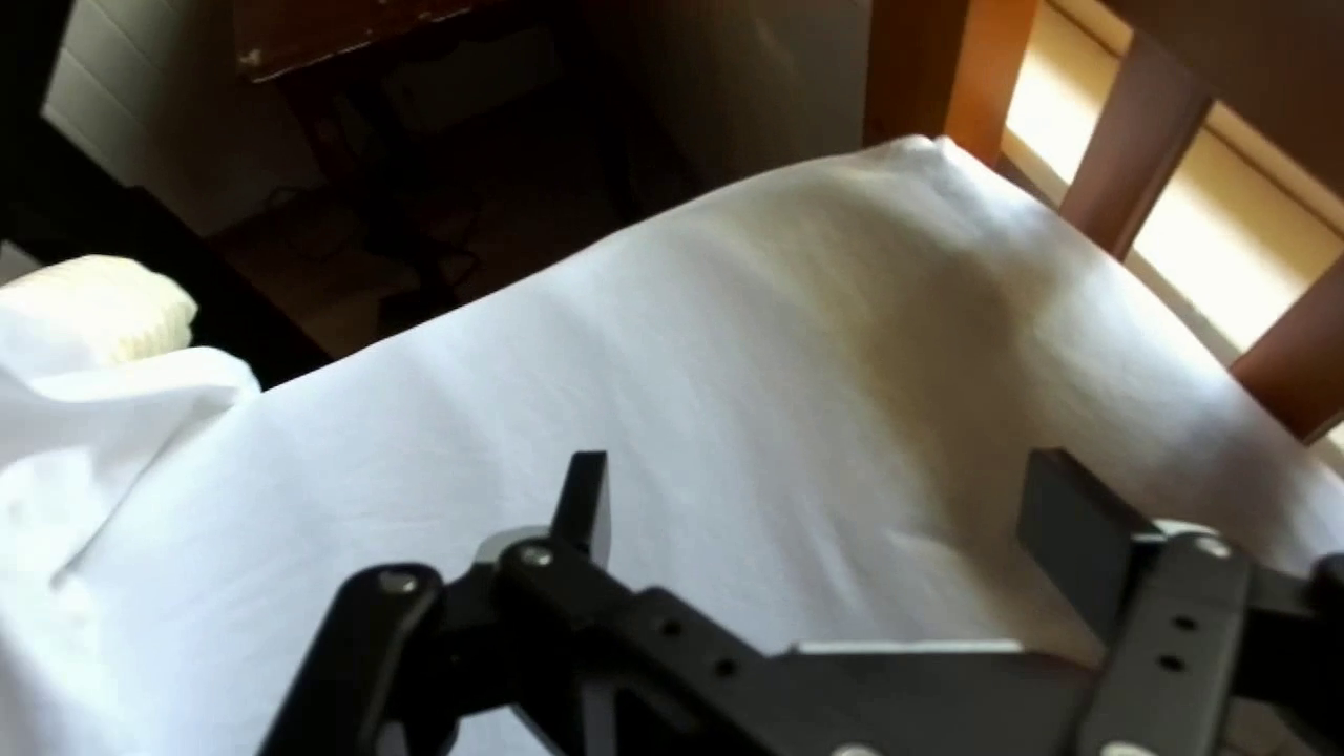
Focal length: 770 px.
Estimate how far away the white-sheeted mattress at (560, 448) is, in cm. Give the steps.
Actual size ≈ 37.8 cm
Opposite edges: (127, 500), (1223, 371)
Apparent size = √((1223 − 127)² + (500 − 371)²) = 1104 px
Depth = focal length × actual size / apparent size = 770 × 37.8 / 1104 = 26.4 cm
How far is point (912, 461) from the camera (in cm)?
24.5
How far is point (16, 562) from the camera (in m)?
0.226
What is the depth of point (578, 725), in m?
0.101
